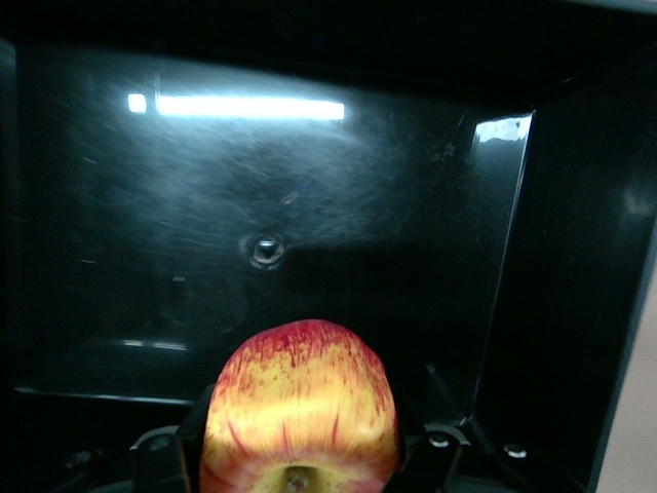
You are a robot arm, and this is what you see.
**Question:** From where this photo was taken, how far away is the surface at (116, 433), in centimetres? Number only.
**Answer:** 23.0

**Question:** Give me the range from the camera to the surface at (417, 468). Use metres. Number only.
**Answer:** 0.098

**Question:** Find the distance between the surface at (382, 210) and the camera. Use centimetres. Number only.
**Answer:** 24.2

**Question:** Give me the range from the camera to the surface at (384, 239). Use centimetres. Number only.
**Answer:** 24.5

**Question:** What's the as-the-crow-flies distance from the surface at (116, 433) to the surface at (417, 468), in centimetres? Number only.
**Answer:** 20.5

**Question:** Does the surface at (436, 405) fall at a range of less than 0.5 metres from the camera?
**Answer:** yes

